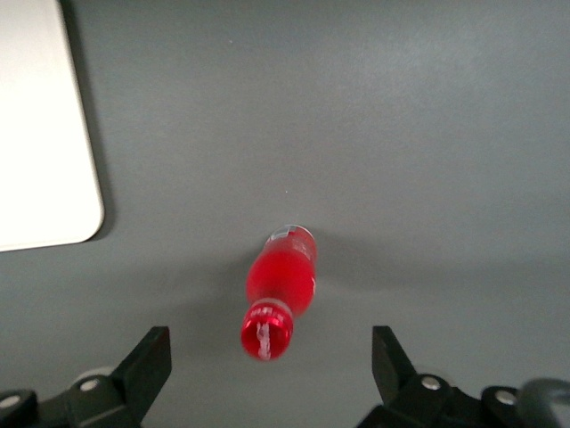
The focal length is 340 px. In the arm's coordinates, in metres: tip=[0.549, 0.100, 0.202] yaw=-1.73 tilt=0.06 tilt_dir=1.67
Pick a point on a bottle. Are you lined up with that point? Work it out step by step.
Bottle: at (282, 283)
Spot straight below the gripper: (273, 308)
Gap right in the image ≈ 0.002 m
Gap up in the image ≈ 0.000 m
Image right, in the arm's axes = (cos(yaw), sin(yaw)) = (cos(-1.73), sin(-1.73)) = (-0.159, -0.987)
Image up, in the arm's axes = (-sin(yaw), cos(yaw)) = (0.987, -0.159)
Move = gap right × image right + gap up × image up = 0.002 × (-0.159, -0.987) + 0.000 × (0.987, -0.159) = (0.000, -0.002) m
New position = tip + move = (0.549, 0.100) + (0.000, -0.002) = (0.549, 0.098) m
Length of the move = √(0.000² + (-0.002)²) = 0.002 m
Lined up (within 0.02 m)? 0.002 < 0.02, so yes
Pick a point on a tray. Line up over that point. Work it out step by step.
Tray: at (40, 134)
Spot straight below the gripper: (273, 308)
Gap right in the image ≈ -0.252 m
Gap up in the image ≈ 0.112 m
Image right, in the arm's axes = (cos(yaw), sin(yaw)) = (cos(-1.73), sin(-1.73)) = (-0.159, -0.987)
Image up, in the arm's axes = (-sin(yaw), cos(yaw)) = (0.987, -0.159)
Move = gap right × image right + gap up × image up = -0.252 × (-0.159, -0.987) + 0.112 × (0.987, -0.159) = (0.151, 0.231) m
New position = tip + move = (0.549, 0.100) + (0.151, 0.231) = (0.700, 0.331) m
Length of the move = √(0.151² + 0.231²) = 0.276 m
Already lined up (within 0.02 m)? 0.276 ≥ 0.02, so no
